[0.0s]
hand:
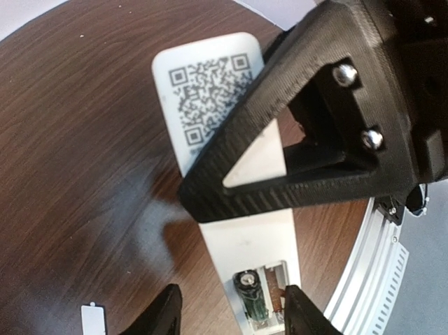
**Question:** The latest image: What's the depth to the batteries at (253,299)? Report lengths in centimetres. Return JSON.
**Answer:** {"answer_cm": 9.4}

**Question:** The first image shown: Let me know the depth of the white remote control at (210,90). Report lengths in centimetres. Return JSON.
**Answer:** {"answer_cm": 6.9}

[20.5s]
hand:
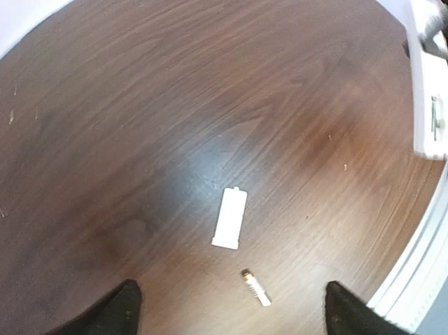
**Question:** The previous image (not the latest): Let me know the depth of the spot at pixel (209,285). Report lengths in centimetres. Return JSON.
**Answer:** {"answer_cm": 22.3}

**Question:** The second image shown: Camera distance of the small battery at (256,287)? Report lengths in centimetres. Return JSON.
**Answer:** {"answer_cm": 23.3}

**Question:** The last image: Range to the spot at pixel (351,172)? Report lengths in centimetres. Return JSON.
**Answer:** {"answer_cm": 27.1}

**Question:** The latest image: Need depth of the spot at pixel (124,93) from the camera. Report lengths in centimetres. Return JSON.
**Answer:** {"answer_cm": 26.8}

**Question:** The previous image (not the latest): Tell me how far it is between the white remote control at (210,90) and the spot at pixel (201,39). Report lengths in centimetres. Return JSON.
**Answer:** {"answer_cm": 35.6}

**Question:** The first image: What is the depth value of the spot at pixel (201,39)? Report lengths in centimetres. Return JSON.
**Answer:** {"answer_cm": 35.7}

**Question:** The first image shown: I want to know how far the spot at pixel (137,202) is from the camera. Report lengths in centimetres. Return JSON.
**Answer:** {"answer_cm": 23.5}

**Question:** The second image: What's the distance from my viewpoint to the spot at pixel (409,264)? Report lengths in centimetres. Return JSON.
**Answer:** {"answer_cm": 25.2}

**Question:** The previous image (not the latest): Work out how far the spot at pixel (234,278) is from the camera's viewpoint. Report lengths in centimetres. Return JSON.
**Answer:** {"answer_cm": 9.2}

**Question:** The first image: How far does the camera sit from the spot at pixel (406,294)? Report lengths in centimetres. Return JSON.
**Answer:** {"answer_cm": 27.8}

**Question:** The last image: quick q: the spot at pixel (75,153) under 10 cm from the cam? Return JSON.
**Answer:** {"answer": false}

